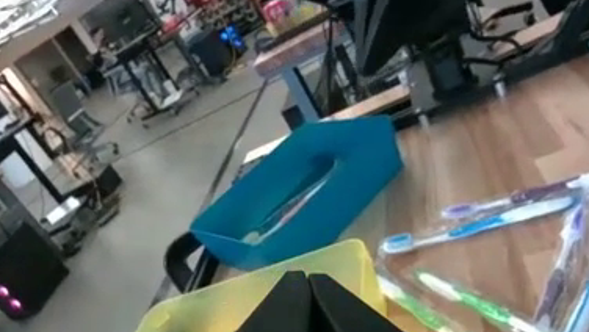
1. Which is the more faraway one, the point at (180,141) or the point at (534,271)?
point at (180,141)
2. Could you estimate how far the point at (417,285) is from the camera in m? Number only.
0.48
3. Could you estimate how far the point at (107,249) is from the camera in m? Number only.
3.81
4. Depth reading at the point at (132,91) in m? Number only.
6.38
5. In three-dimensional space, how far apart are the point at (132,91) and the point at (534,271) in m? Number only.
6.44
